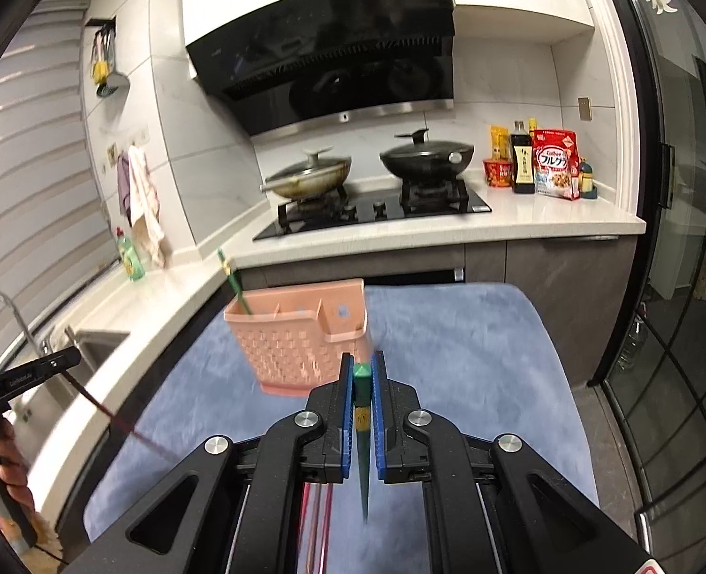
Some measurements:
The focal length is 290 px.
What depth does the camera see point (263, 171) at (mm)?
1288 millimetres
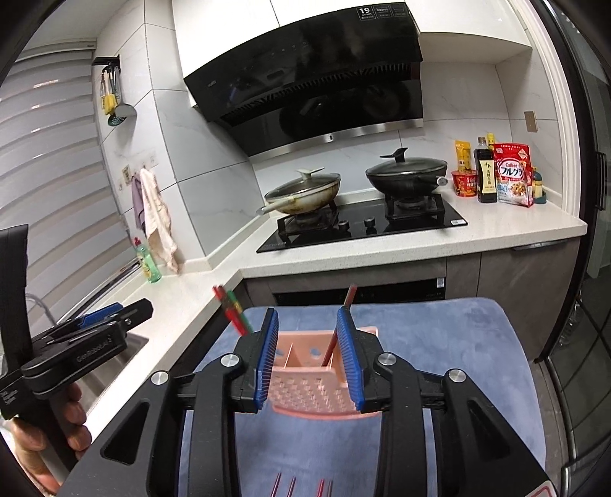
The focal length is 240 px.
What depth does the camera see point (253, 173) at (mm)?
1234 millimetres
